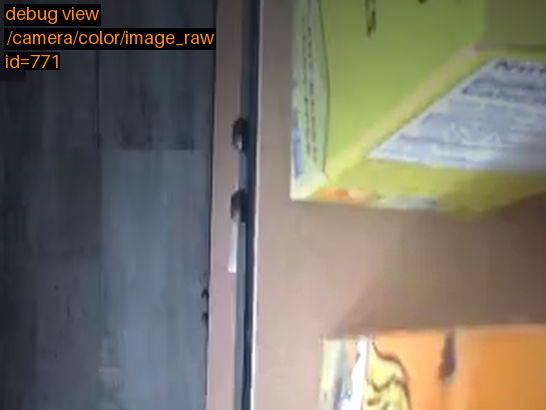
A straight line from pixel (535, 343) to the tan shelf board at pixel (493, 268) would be 16 cm long.
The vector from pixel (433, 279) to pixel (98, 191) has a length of 75 cm.
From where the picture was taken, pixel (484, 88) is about 15 cm away.
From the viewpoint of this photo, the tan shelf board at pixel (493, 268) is 28 cm away.
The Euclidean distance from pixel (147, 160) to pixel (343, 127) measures 81 cm.
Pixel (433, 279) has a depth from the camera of 28 cm.
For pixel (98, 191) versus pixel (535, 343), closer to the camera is pixel (535, 343).
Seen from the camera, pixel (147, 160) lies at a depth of 101 cm.
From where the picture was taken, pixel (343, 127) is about 21 cm away.
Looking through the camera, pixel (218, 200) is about 93 cm away.
